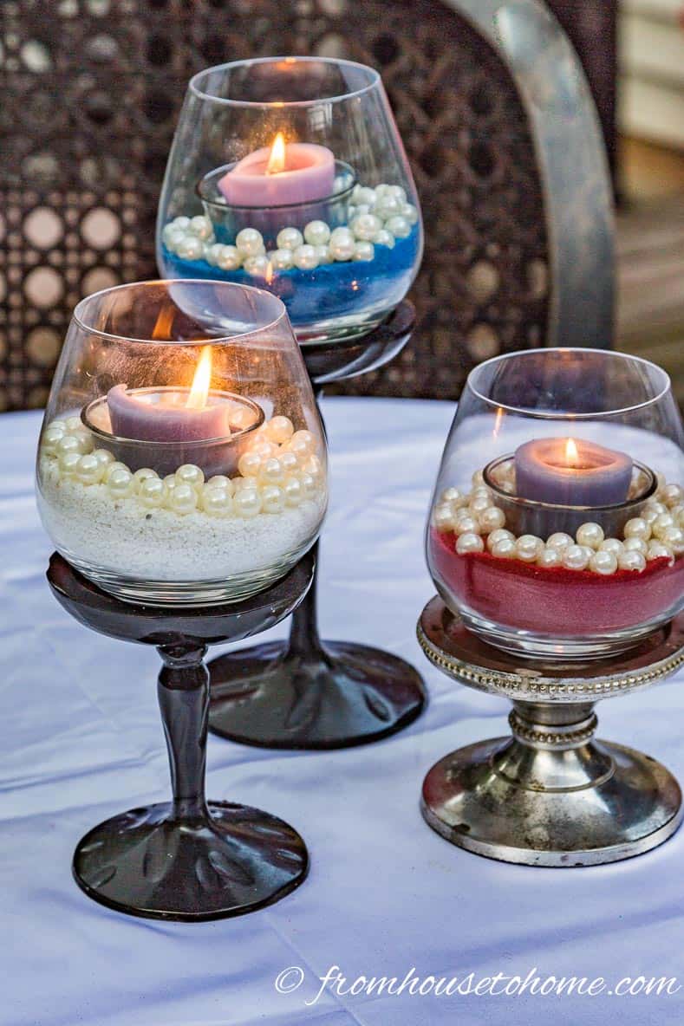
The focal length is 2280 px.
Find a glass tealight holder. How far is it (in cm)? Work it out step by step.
Pixel: (182, 444)
Endpoints: (176, 283), (185, 603)
Size in the image = sqrt((185 - 176)**2 + (603 - 283)**2) = 320 px
Physical size ~ 9.7 cm
Depth = focal length * physical size / size in the image = 2280 * 9.7 / 320 = 69.1 cm
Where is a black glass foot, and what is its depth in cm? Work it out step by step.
Pixel: (190, 862)
Endpoints: (73, 866), (307, 858)
Size in the image = sqrt((307 - 73)**2 + (866 - 858)**2) = 234 px
Physical size ~ 7.6 cm
Depth = focal length * physical size / size in the image = 2280 * 7.6 / 234 = 74.1 cm
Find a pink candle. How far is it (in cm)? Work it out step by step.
Pixel: (281, 176)
Endpoints: (218, 187), (334, 165)
Size in the image = sqrt((334 - 218)**2 + (187 - 165)**2) = 118 px
Physical size ~ 4.2 cm
Depth = focal length * physical size / size in the image = 2280 * 4.2 / 118 = 81.2 cm
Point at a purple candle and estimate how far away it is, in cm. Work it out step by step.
Pixel: (571, 473)
Endpoints: (516, 467), (630, 479)
Size in the image = sqrt((630 - 516)**2 + (479 - 467)**2) = 115 px
Physical size ~ 3.7 cm
Depth = focal length * physical size / size in the image = 2280 * 3.7 / 115 = 73.4 cm
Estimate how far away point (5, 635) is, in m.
0.885
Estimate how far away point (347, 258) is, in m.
0.819
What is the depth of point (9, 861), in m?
0.740
